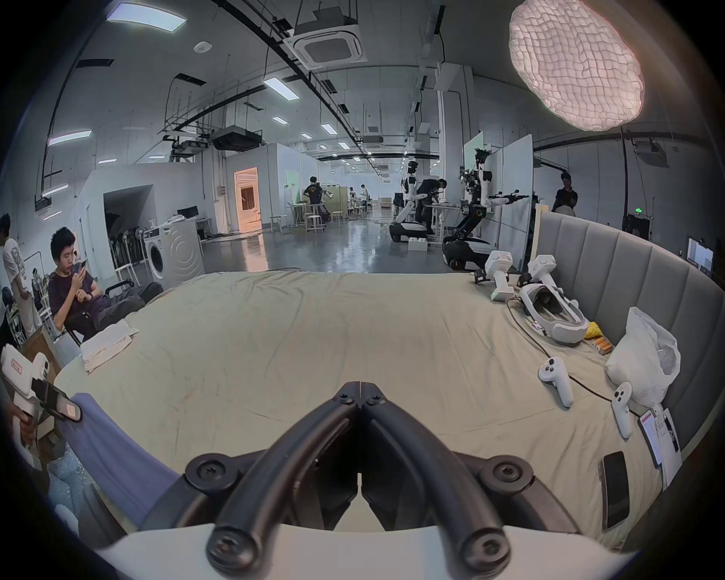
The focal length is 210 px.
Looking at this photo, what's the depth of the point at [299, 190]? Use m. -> Its depth is about 6.561 m.
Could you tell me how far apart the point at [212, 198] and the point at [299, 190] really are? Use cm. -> Close to 303.9 cm.
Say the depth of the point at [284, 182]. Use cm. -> Looks like 613.3 cm.
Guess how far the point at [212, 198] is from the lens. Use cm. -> Looks like 554.5 cm.
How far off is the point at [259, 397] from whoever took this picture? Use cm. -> I'd say 35.7 cm.
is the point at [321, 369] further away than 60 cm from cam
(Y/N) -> N
